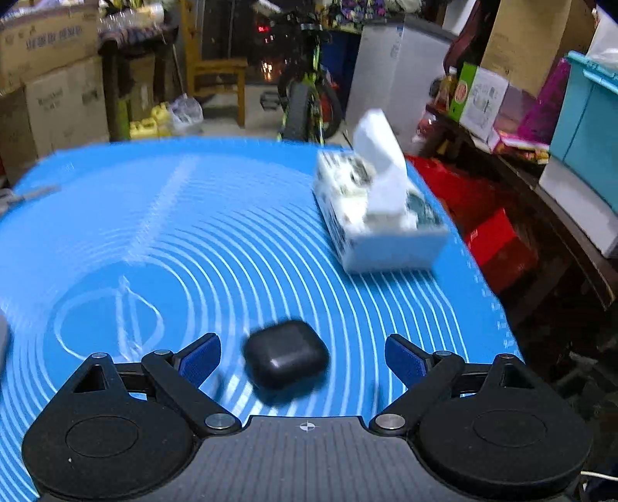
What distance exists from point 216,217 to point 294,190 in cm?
9.5

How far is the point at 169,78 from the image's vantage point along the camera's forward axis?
4.217 feet

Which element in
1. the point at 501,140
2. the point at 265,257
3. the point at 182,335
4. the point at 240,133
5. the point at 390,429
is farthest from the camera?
the point at 240,133

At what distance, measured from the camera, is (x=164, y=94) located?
1.319 m

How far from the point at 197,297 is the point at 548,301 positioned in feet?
2.349

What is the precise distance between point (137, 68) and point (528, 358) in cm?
182.9

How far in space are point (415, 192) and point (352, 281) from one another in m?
0.099

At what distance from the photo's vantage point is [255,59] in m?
2.247

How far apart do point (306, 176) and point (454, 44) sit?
39.88 inches

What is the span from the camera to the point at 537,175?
0.549 metres

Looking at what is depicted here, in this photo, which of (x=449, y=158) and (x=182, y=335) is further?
(x=449, y=158)

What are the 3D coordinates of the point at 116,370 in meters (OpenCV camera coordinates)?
(-0.061, 0.031, 0.075)

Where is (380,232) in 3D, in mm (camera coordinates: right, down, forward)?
(54, -30, 206)

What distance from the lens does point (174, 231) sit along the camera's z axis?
246mm

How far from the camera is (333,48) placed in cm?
145.2

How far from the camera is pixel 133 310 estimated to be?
0.183m

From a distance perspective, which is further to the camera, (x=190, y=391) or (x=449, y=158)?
(x=449, y=158)

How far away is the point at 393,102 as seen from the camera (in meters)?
1.065

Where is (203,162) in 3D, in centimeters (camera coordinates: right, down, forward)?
(-13.4, -14.3, 34.1)

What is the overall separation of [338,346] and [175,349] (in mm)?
108

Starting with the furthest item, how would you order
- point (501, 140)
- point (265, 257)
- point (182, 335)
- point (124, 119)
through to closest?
point (124, 119) > point (501, 140) > point (265, 257) > point (182, 335)

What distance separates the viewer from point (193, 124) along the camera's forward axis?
1384 millimetres

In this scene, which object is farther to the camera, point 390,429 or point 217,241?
point 217,241
